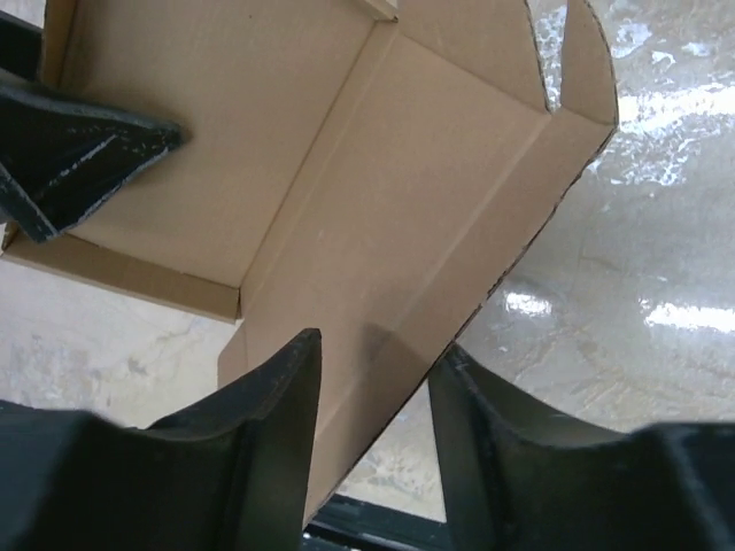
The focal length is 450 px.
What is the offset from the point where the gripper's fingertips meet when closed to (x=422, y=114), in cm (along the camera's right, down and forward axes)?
(1.8, -8.0, 1.8)

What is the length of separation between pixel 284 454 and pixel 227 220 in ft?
0.70

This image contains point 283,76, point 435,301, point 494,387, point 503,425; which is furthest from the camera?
point 283,76

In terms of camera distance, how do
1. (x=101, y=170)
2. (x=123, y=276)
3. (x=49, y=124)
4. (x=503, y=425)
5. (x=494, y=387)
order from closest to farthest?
(x=503, y=425) < (x=494, y=387) < (x=49, y=124) < (x=101, y=170) < (x=123, y=276)

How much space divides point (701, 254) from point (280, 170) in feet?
0.72

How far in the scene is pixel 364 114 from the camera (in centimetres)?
21.0

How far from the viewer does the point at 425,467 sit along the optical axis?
28.7 cm

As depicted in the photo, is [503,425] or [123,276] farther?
[123,276]

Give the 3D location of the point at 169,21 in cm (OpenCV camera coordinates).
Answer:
(-9.7, -12.2, 20.8)

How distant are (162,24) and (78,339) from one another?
31.3cm

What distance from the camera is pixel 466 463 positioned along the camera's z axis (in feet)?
0.26

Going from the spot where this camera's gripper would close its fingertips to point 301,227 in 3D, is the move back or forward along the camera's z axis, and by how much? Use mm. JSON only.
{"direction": "forward", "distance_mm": 92}

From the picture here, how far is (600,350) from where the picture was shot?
228 millimetres

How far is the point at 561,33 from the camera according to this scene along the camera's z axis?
0.672 feet

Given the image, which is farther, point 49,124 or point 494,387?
point 49,124

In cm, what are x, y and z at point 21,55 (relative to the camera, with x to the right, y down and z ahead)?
(-17.6, -11.3, 22.2)

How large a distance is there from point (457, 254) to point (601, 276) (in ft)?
0.42

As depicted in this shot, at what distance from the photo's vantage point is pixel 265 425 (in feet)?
0.24

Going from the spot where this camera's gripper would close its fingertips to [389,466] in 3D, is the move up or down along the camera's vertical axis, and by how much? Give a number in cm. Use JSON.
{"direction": "down", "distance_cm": 10.4}

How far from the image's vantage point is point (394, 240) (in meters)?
0.16

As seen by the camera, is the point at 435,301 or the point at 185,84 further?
the point at 185,84

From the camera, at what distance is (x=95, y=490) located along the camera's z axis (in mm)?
35

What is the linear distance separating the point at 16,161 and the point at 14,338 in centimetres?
35.9

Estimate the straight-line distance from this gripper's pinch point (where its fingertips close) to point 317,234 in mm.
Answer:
86

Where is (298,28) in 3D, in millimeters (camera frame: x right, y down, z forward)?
(-39, -127, 224)

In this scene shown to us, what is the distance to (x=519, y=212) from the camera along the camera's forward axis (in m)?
0.11

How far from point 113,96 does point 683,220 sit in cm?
27.5
